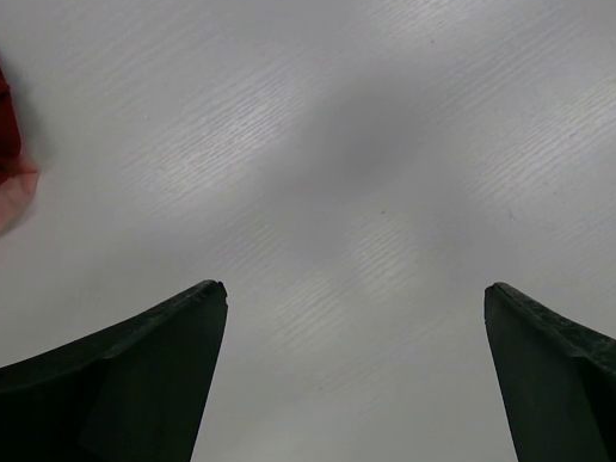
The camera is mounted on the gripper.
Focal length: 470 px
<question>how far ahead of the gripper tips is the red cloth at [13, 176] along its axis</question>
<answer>I'd say 9.7 centimeters.</answer>
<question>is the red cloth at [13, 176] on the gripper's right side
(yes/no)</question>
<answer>no</answer>
